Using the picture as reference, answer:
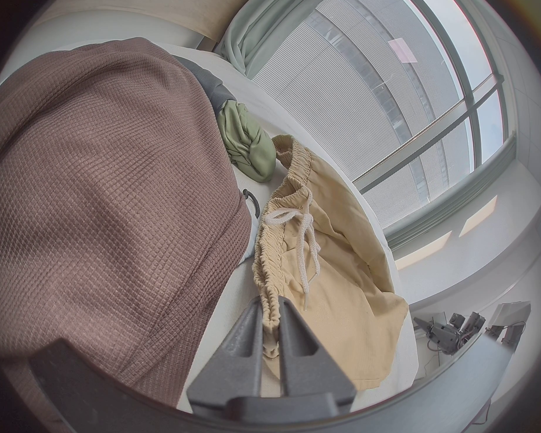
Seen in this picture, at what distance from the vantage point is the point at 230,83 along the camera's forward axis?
36.7 cm

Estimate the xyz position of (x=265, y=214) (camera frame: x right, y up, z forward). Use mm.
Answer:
(-5, 2, 149)

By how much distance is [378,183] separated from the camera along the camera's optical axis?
123.5 cm

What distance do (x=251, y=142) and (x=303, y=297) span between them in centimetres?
19.3

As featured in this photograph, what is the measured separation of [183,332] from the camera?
0.191ft

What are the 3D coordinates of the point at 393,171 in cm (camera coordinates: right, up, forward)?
(112.7, 41.4, 112.7)

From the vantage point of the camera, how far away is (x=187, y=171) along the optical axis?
8.8cm

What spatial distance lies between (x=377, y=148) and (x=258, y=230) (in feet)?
4.980

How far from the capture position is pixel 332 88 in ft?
2.774

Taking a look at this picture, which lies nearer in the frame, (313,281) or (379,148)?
(313,281)

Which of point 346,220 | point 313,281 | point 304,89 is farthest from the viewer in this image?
point 304,89

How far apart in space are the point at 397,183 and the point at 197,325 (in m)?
1.761

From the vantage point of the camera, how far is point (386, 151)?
112.2 cm

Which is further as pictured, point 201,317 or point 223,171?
point 223,171

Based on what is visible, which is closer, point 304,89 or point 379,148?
point 304,89

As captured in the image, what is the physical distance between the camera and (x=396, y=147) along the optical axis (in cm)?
107.9

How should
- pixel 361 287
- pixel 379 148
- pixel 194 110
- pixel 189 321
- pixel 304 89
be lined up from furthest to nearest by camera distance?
pixel 379 148
pixel 304 89
pixel 361 287
pixel 194 110
pixel 189 321

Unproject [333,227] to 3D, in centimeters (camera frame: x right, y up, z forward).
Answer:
(8.4, -1.4, 19.4)

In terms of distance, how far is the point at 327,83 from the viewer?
826mm

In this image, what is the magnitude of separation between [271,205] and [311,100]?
1.173 meters

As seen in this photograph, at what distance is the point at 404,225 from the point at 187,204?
208.7 centimetres

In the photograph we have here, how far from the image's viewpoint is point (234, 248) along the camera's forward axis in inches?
4.00

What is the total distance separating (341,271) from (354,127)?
128.2 centimetres
